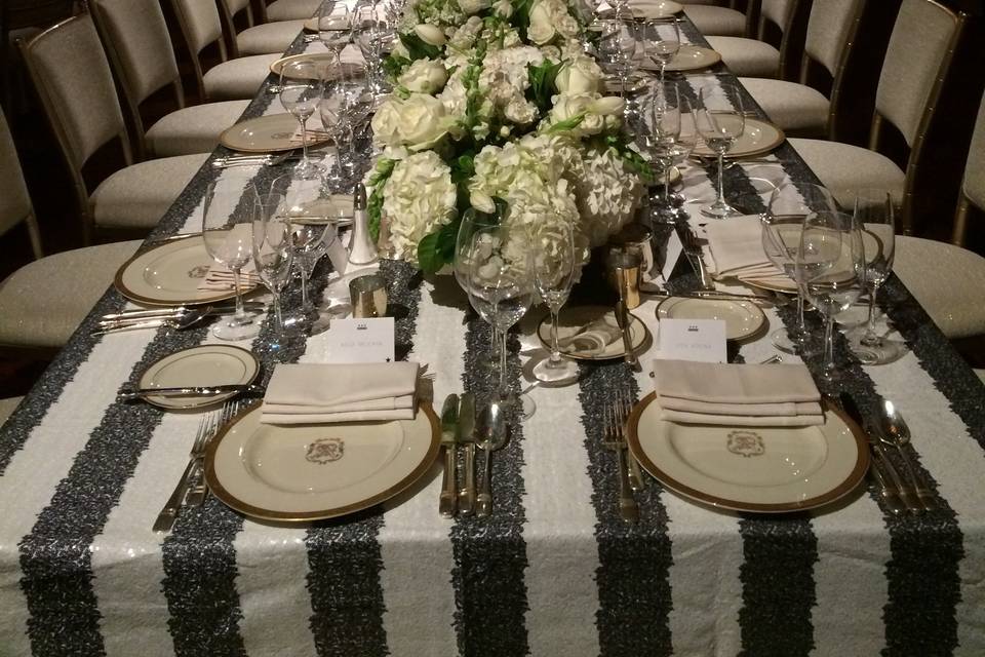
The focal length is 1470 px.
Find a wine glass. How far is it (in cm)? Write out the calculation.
Location: (501, 287)
Endpoints: (497, 228), (509, 402)
Size in pixels = √((509 - 497)² + (402 - 228)²) = 174 px
Physical size ≈ 20.9 cm
Distance from the camera = focal length × physical size / size in pixels = 1470 × 20.9 / 174 = 176.6 cm
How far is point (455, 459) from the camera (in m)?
1.643
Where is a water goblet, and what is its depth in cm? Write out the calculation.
Location: (554, 295)
Endpoints: (554, 227), (556, 383)
Size in pixels = √((556 - 554)² + (383 - 227)²) = 156 px
Physical size ≈ 19.0 cm
Distance from the camera = focal length × physical size / size in pixels = 1470 × 19.0 / 156 = 179.0 cm
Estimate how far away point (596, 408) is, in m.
1.745
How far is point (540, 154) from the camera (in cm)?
182.2
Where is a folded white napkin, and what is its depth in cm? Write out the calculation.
Location: (736, 393)
Endpoints: (654, 387), (820, 399)
Size in pixels = √((820 - 654)² + (399 - 387)²) = 166 px
Physical size ≈ 19.3 cm
Distance from the camera = focal length × physical size / size in pixels = 1470 × 19.3 / 166 = 170.9 cm
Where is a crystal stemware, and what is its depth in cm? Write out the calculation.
Location: (830, 271)
Endpoints: (828, 211), (830, 382)
Size in pixels = √((830 - 828)² + (382 - 211)²) = 171 px
Physical size ≈ 21.3 cm
Distance from the camera = focal length × physical size / size in pixels = 1470 × 21.3 / 171 = 183.1 cm
